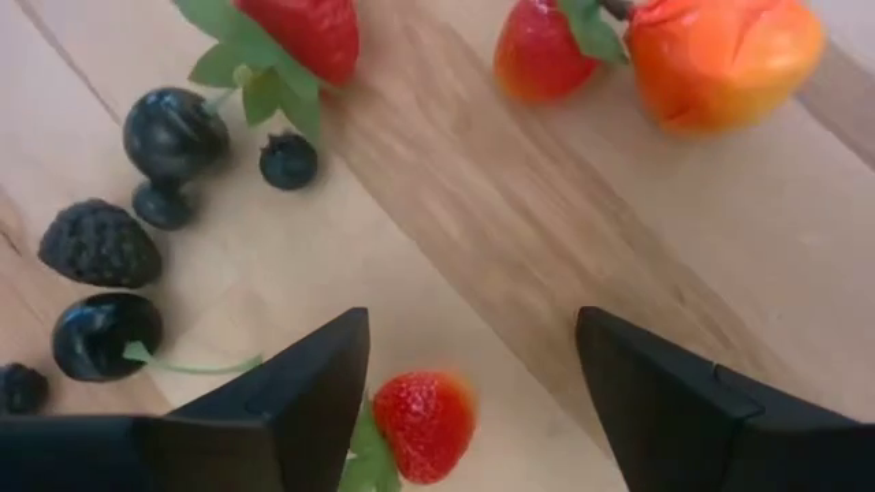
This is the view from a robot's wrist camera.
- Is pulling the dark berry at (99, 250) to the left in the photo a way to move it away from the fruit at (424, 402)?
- yes
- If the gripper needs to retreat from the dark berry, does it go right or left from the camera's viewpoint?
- right
